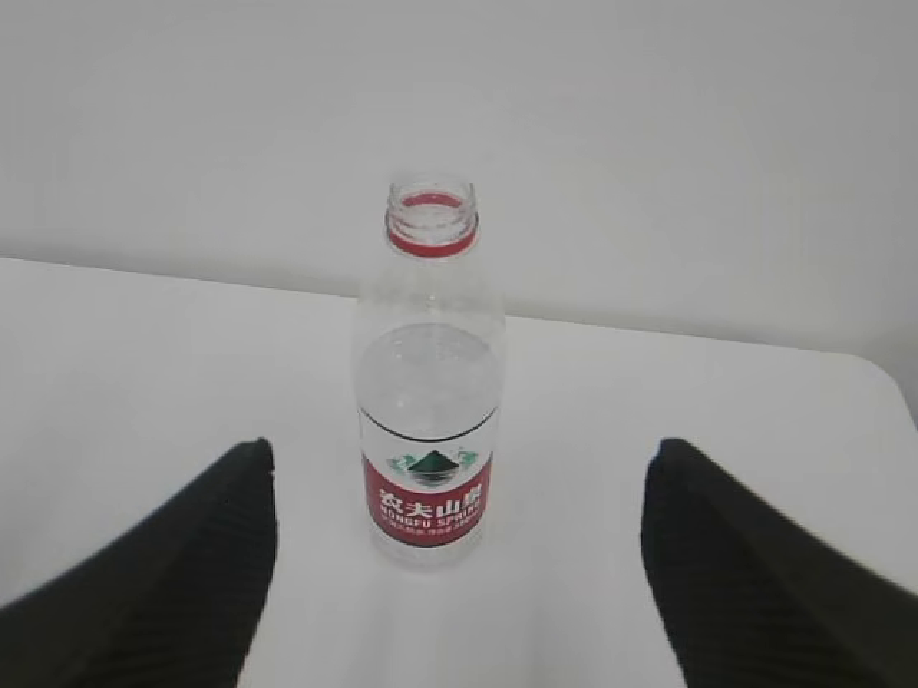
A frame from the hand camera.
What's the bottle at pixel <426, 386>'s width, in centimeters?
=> The bottle at pixel <426, 386> has a width of 6.2 cm.
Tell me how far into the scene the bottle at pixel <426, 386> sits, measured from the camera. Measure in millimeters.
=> From the viewpoint of this photo, the bottle at pixel <426, 386> is 269 mm away.
